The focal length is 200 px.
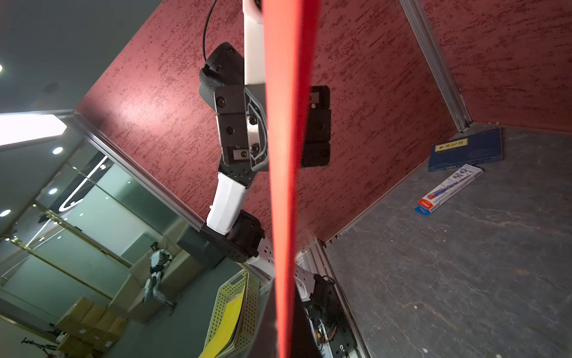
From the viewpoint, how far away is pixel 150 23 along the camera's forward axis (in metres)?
0.58

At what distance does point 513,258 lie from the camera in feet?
1.39

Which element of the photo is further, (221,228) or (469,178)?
(469,178)

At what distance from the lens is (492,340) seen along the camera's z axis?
37.2 centimetres

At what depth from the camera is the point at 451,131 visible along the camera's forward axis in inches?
31.80

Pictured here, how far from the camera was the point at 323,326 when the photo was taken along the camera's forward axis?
23.09 inches

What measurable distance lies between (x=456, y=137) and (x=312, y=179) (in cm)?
57.6

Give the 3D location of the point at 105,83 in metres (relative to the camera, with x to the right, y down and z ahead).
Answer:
(-0.541, -0.261, 0.608)

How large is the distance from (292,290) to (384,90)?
0.81m

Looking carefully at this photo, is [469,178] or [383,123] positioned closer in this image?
[469,178]

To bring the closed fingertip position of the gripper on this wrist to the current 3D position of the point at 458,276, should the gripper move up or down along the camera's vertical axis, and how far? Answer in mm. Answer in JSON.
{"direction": "down", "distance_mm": 168}

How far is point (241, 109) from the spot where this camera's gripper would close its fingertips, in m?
0.13

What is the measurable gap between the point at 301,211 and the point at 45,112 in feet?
2.69

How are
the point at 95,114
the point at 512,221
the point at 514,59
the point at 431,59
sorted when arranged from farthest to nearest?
the point at 431,59 > the point at 95,114 > the point at 514,59 > the point at 512,221

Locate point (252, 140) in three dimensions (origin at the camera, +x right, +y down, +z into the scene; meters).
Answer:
(-0.026, -0.028, 0.170)

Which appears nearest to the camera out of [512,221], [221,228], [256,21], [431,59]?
[256,21]

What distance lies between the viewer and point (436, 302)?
1.523 ft

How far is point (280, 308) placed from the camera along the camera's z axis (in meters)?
0.07

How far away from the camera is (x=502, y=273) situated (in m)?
0.42

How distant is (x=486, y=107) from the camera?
676 millimetres

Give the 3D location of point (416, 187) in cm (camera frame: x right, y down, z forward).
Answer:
(47.6, 4.0, 71.1)

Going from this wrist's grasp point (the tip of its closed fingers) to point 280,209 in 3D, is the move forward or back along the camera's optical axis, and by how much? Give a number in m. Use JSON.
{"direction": "back", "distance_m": 0.038}

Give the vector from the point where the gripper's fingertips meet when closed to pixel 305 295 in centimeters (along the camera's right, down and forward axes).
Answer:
(5.9, 24.2, 43.0)

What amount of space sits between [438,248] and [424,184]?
23.9cm

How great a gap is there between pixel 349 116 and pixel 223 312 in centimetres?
95.1

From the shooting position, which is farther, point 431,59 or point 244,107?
point 431,59

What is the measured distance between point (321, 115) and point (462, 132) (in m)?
0.89
